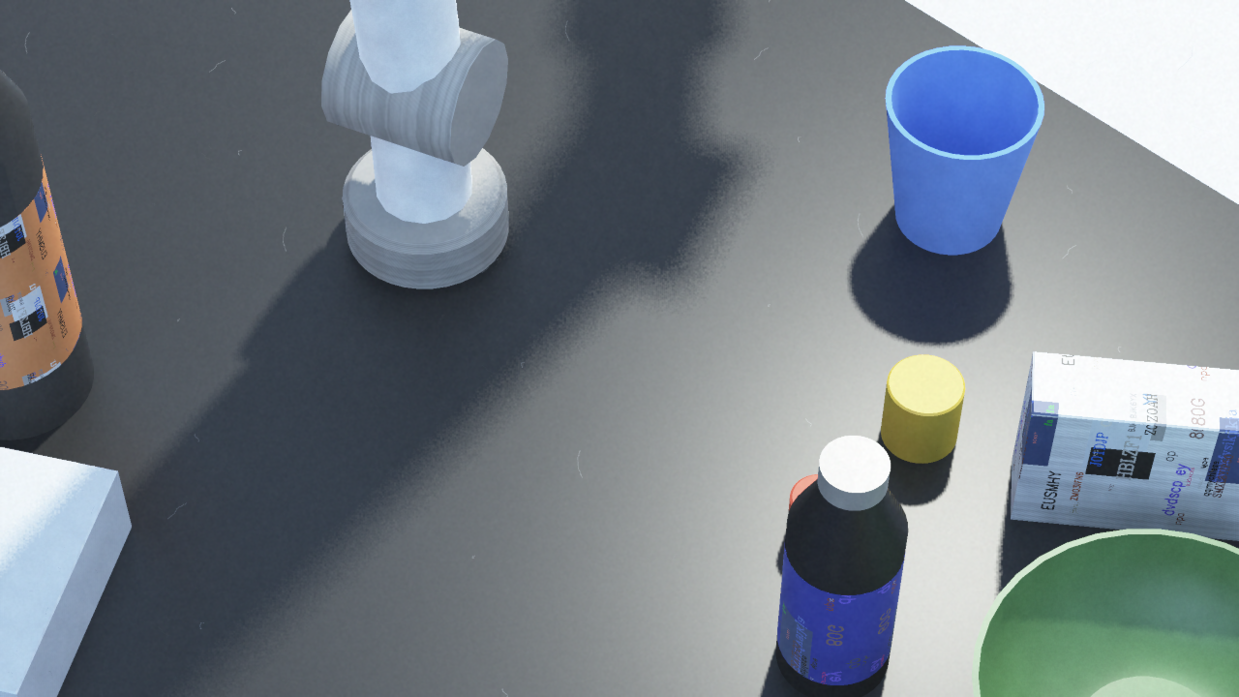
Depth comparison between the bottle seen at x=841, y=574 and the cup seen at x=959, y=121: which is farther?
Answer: cup
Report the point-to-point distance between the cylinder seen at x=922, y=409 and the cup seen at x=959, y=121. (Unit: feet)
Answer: 0.6
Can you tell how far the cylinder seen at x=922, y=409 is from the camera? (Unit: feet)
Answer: 4.1
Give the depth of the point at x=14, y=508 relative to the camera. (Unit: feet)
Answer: 4.0
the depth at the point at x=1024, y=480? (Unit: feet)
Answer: 4.1
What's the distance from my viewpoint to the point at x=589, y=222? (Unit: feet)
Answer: 4.6
